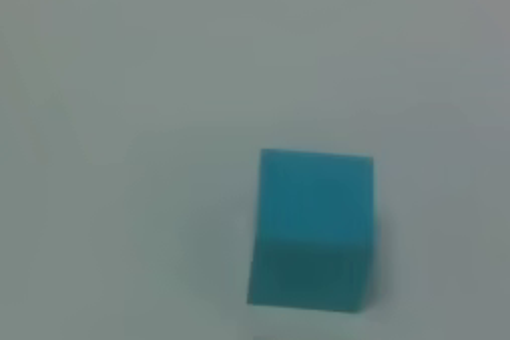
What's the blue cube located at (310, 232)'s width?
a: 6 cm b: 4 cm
b
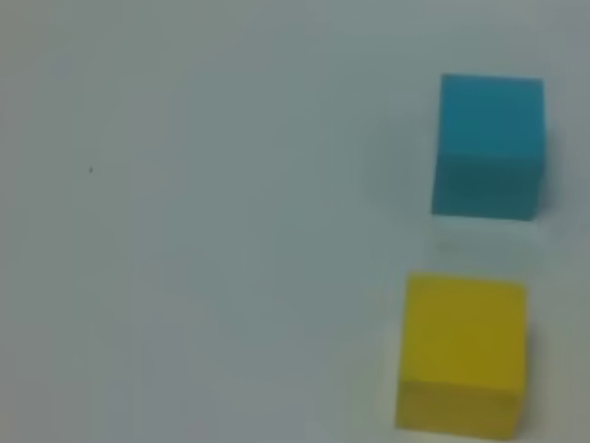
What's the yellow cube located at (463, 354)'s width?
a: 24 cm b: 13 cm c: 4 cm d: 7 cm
c
